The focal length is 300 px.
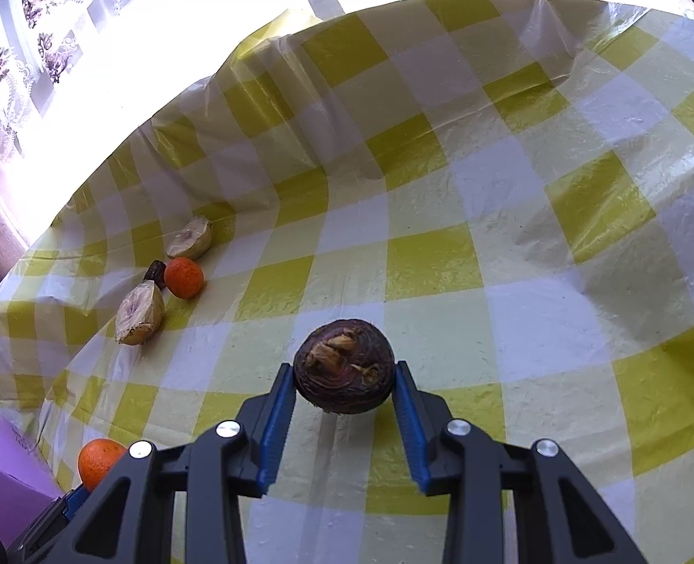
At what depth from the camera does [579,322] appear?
11.5 cm

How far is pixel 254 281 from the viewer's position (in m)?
0.24

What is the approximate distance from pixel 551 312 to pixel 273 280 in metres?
0.19

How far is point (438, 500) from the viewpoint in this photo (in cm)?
9.1

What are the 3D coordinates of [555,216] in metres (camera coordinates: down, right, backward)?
(-0.040, 0.123, -0.146)

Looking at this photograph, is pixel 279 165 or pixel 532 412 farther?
pixel 279 165

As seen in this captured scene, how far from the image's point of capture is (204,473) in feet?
0.18

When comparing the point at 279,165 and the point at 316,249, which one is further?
the point at 279,165

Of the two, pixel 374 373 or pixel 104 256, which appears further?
pixel 104 256

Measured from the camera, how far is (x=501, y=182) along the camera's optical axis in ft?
0.59

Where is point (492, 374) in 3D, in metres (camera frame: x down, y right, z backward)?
(0.040, 0.065, -0.119)

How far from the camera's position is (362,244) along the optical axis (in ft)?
0.71

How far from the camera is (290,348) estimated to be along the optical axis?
17.5cm

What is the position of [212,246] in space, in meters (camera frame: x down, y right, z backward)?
(-0.042, -0.150, -0.316)

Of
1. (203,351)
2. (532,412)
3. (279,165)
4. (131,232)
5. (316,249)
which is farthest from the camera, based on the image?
(131,232)

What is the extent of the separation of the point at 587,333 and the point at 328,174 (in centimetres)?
25.3

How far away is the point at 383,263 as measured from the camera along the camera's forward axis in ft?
0.64

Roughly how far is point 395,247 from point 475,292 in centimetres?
6.7

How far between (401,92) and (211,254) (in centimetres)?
24.7

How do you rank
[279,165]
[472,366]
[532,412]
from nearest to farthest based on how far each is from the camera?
[532,412]
[472,366]
[279,165]

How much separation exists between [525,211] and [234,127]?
26.1cm

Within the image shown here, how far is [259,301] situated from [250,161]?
154 mm

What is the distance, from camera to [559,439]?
87 mm
